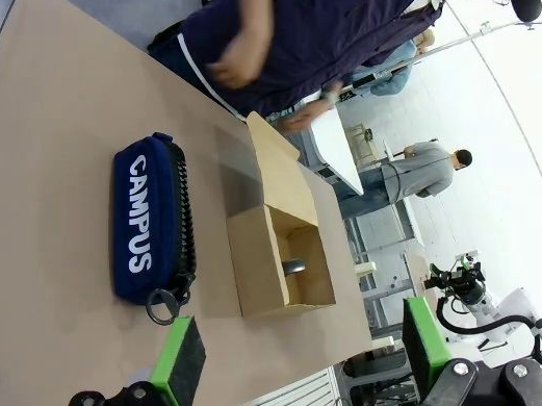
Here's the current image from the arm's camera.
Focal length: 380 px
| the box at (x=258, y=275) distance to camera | 63 cm |
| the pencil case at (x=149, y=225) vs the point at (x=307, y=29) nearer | The pencil case at (x=149, y=225) |
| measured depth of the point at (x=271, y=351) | 66 cm |
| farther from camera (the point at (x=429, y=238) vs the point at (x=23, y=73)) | The point at (x=429, y=238) |
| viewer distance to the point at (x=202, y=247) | 60 cm |
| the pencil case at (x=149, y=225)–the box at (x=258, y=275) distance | 26 cm |
